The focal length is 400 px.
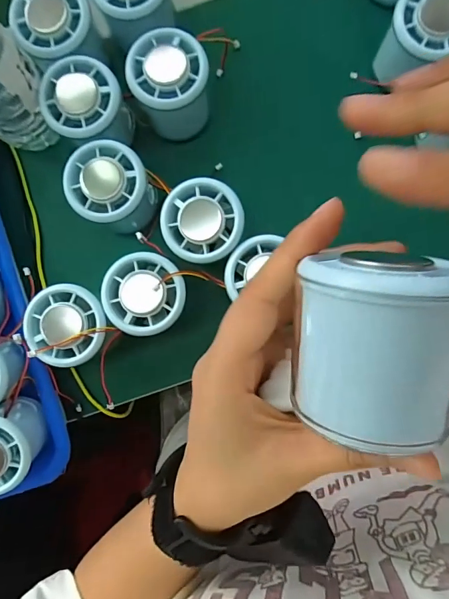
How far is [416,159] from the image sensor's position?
0.10 metres

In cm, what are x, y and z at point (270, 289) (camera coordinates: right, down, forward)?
(1.7, -0.4, 14.8)

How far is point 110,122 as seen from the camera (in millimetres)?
285

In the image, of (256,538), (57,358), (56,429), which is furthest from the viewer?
(56,429)

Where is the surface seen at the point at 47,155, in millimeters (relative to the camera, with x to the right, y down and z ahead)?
(-154, -126, 346)

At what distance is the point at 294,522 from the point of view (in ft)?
0.68

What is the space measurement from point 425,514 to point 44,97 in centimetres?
38.3

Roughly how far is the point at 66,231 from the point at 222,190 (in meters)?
0.16

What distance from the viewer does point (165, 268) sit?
0.906ft

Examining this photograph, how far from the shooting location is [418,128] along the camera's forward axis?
0.12m

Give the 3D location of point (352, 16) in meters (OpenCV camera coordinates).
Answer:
(0.108, -0.238, 0.334)

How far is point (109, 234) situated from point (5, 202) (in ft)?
0.29

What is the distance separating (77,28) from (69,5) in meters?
0.02

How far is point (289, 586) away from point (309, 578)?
1.8 centimetres

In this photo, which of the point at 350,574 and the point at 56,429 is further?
the point at 56,429

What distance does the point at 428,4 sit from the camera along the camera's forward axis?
0.27m

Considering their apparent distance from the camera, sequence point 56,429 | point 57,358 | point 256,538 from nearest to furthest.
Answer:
point 256,538
point 57,358
point 56,429

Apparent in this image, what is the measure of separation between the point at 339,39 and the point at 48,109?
0.25m

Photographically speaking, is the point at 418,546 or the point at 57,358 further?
the point at 57,358

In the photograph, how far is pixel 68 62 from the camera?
279 millimetres

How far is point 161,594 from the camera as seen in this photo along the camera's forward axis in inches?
10.59

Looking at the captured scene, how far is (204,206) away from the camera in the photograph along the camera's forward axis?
0.27m
